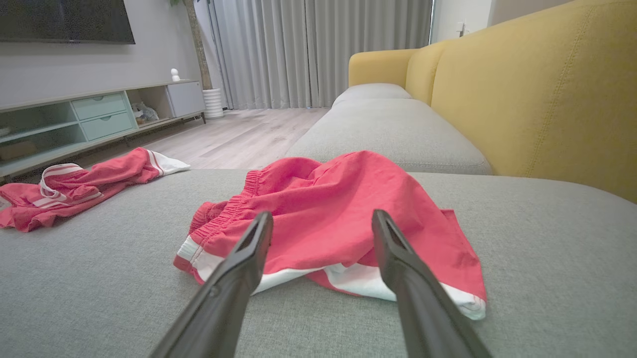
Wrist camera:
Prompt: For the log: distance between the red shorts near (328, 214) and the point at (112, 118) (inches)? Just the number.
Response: 94.6

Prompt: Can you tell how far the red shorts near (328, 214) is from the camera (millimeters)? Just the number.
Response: 261

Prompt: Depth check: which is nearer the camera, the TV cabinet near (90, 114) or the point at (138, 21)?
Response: TV cabinet near (90, 114)

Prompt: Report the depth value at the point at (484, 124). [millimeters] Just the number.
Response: 713

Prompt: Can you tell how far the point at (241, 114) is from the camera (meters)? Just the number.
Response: 3.413

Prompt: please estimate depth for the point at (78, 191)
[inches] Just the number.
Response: 14.7

